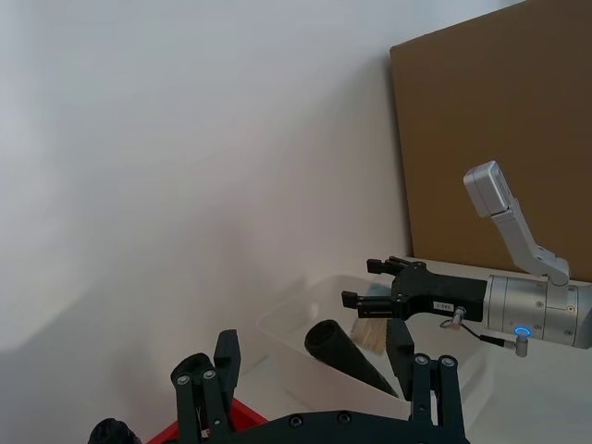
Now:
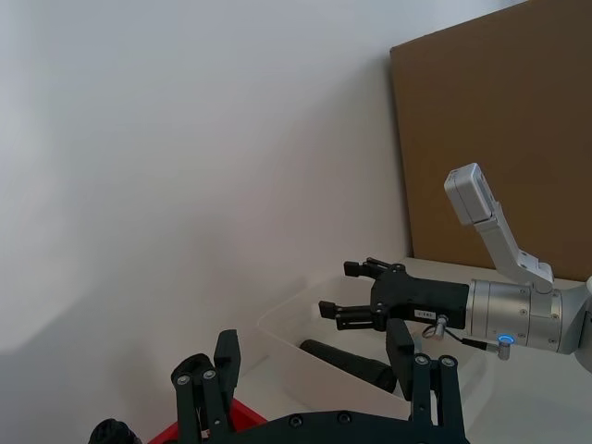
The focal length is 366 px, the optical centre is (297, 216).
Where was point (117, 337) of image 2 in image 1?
[117, 336]
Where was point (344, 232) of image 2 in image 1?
[344, 232]
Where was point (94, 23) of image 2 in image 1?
[93, 22]
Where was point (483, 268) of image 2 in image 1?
[487, 268]
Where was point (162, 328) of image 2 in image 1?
[161, 328]
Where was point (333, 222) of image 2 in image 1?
[333, 222]
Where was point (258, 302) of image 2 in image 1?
[258, 301]
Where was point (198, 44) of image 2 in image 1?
[197, 43]
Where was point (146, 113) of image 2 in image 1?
[146, 112]
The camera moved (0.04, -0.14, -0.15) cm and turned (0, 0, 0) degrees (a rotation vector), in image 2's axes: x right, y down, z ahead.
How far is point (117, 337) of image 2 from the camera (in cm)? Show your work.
Match in image 1: (117, 336)
Lens distortion: small
Corrected for the turn = (117, 336) rotated by (0, 0, 0) degrees = (117, 336)
Parallax in y = 336 - 337 = -1 px, too small to triangulate
Depth ≈ 48.2 cm
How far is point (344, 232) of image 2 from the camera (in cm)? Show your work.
Match in image 1: (344, 232)
Lens distortion: small
Corrected for the turn = (344, 232) rotated by (0, 0, 0) degrees = (344, 232)
Parallax in x = 344 - 344 = 0 px, too small to triangulate
Depth ≈ 79.1 cm
